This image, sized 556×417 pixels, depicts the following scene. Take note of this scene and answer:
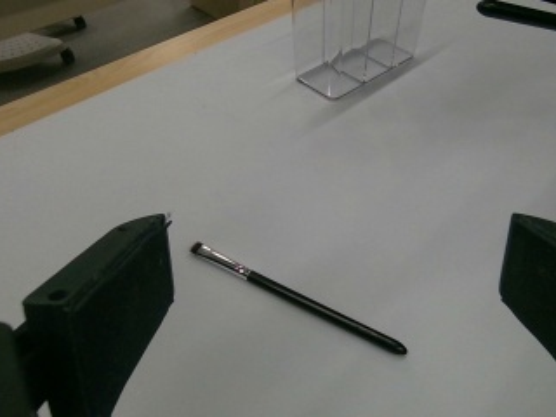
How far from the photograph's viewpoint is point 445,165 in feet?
0.965

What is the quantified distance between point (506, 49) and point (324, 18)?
23.1cm

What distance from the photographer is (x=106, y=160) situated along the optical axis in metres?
0.329

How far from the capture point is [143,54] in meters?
0.486

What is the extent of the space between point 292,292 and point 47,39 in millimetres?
1843

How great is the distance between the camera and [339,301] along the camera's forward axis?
0.227 metres

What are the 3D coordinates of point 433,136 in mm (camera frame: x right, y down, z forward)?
(134, -62, 317)

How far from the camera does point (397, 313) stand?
219 millimetres

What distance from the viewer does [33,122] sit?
373 millimetres

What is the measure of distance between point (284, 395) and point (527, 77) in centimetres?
37.8

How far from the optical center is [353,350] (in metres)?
0.208

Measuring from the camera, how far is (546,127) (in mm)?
314

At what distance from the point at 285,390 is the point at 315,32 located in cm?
28.5

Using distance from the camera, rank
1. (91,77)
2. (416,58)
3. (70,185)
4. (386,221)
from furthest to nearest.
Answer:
1. (91,77)
2. (416,58)
3. (70,185)
4. (386,221)

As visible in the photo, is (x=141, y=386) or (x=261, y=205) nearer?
(x=141, y=386)

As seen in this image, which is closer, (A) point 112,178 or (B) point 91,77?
(A) point 112,178

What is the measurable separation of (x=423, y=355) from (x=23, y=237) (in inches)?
11.10

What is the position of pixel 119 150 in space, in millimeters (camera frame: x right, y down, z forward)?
(-139, -51, 337)

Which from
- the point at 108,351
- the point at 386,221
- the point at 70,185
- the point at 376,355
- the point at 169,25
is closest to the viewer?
the point at 108,351

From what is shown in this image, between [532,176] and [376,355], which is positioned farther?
[532,176]

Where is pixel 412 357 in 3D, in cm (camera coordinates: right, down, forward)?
(7.4, 8.2, 20.3)

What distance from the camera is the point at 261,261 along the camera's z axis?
251 mm

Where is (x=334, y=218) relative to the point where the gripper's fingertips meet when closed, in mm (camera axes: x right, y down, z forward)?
(25, -1, 156)

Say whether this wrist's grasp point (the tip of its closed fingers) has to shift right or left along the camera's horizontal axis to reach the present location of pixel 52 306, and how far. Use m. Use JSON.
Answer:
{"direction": "left", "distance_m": 0.050}

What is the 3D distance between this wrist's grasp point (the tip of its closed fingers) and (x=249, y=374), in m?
0.127

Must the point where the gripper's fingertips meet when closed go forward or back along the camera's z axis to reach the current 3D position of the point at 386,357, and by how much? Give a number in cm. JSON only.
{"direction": "forward", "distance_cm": 9.1}

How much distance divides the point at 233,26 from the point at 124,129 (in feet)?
0.843
